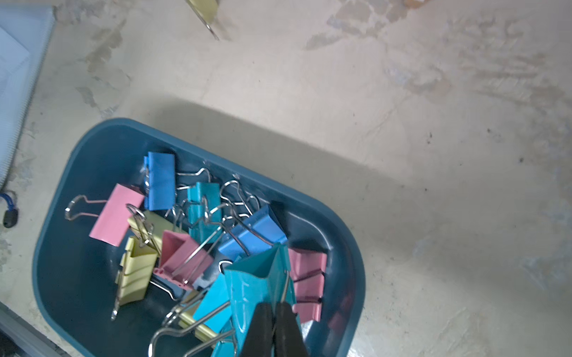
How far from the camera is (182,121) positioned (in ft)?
0.816

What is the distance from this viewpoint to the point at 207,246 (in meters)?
0.207

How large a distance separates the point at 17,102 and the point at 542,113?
55.9cm

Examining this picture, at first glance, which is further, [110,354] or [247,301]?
[110,354]

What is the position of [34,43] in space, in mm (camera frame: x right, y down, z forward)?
(-336, -168, 300)

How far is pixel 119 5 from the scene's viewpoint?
0.929 feet

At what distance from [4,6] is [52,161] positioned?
24.4cm

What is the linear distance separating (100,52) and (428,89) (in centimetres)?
36.1

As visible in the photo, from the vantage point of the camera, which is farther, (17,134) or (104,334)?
(17,134)

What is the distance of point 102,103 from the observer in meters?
0.271

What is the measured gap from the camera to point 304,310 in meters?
0.183

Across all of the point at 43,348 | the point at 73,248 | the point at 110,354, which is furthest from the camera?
the point at 43,348

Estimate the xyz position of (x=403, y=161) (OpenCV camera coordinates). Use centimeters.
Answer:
(9.7, -1.3, 20.6)

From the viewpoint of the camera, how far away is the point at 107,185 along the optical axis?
217mm

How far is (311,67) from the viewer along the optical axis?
23.0 centimetres

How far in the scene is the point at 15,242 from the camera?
0.271m

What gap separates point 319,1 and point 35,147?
1.224ft

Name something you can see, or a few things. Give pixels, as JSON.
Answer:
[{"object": "teal clip", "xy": [257, 277]}]
